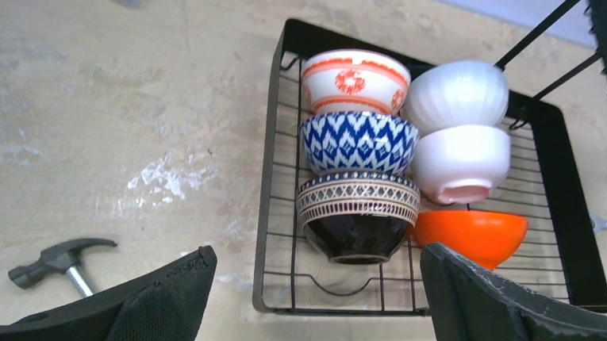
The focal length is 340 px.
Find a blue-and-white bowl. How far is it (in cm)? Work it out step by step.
Location: (354, 140)
Opposite edges: (303, 143), (416, 143)
Apparent size = 416 - 303 = 113 px
Physical size: about 10.0 cm
Distance from the camera = focal length * physical size / apparent size = 340 * 10.0 / 113 = 30.1 cm
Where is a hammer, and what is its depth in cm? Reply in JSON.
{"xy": [59, 261], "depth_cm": 25.4}
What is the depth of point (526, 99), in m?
0.460
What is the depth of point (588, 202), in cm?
55.0
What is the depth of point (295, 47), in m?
0.377
